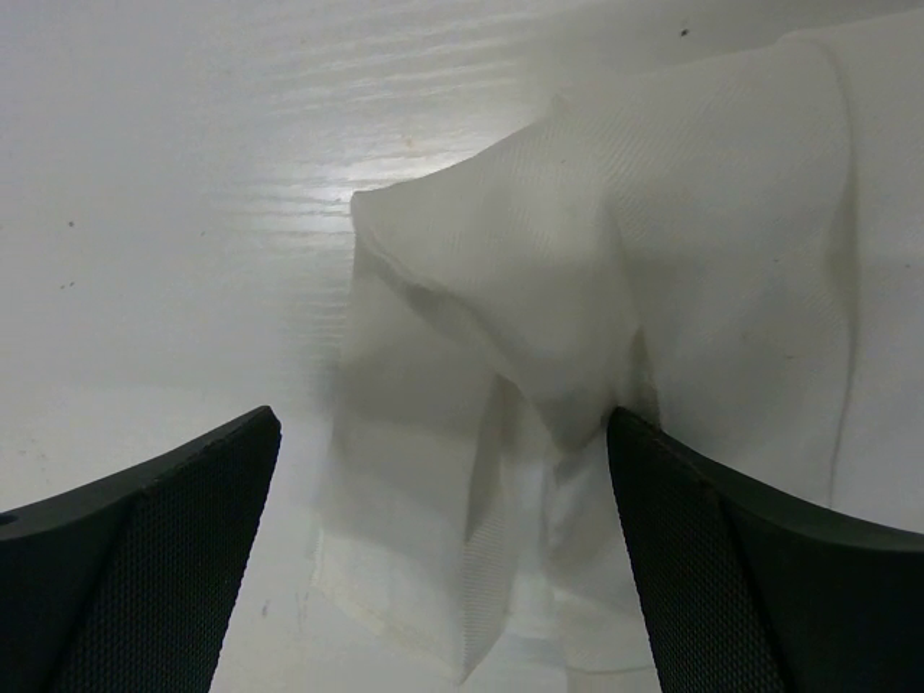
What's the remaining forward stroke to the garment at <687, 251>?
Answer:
17mm
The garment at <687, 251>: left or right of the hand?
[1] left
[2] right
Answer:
[2] right
